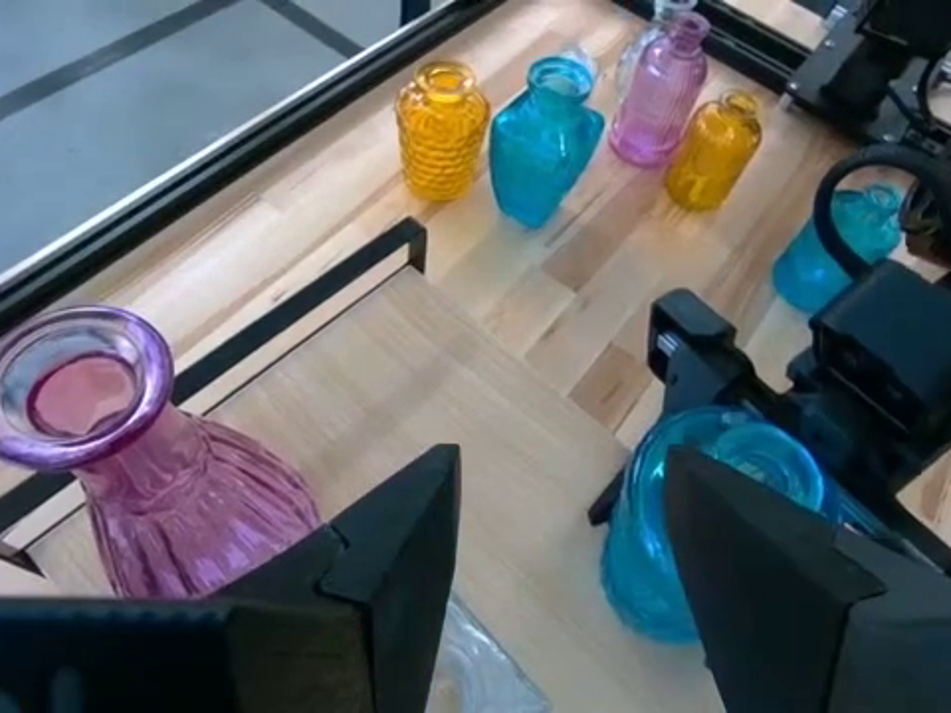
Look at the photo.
Which one is less deep in the scene, the tall pink vase at (652,115) or the amber-yellow vase at (440,107)?
The amber-yellow vase
How long do you think the amber-yellow vase at (440,107) is, in centimetres?
About 10.4 cm
Would the amber-yellow vase at (440,107) make it through a 5 cm-wide passage? Reply YES or NO.
NO
